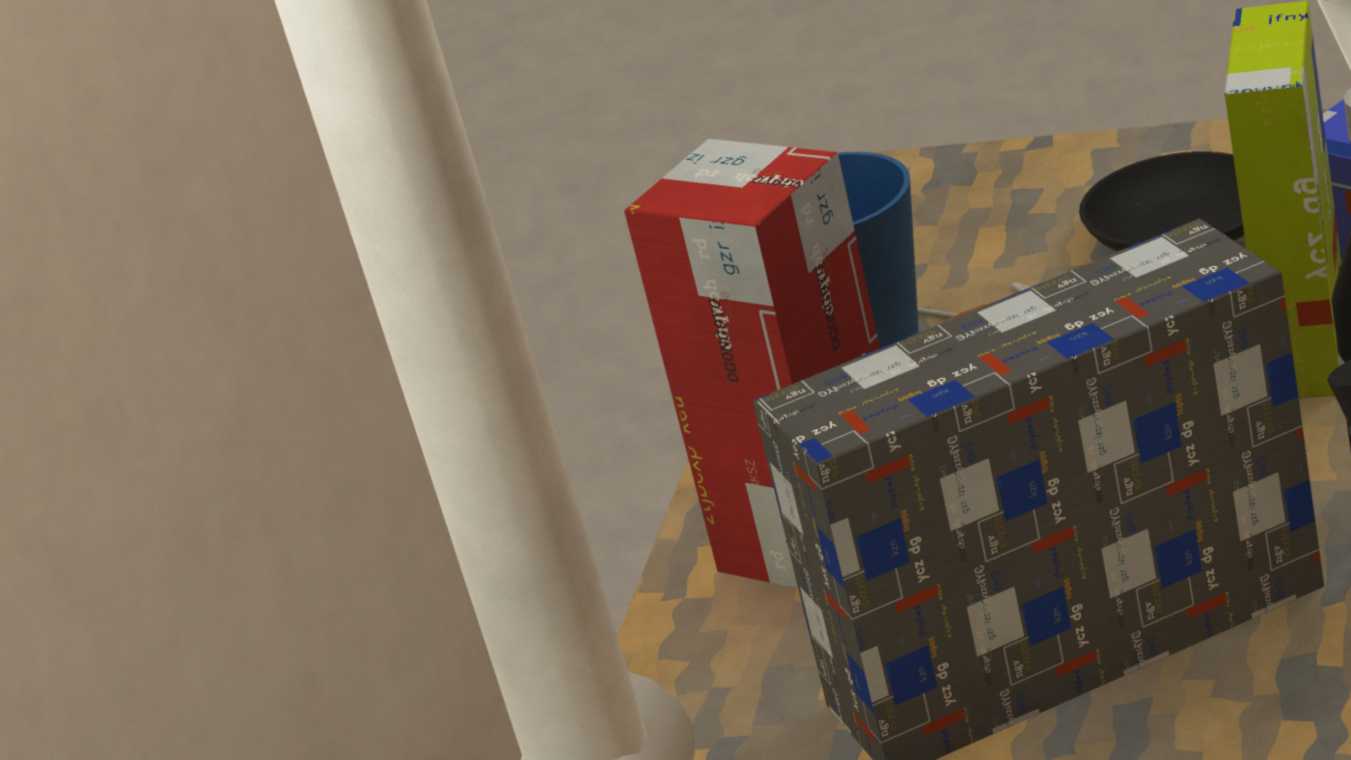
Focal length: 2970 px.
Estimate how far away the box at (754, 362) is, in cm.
136.6
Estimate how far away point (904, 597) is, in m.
1.221
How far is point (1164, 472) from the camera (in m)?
1.246
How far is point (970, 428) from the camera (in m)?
1.200
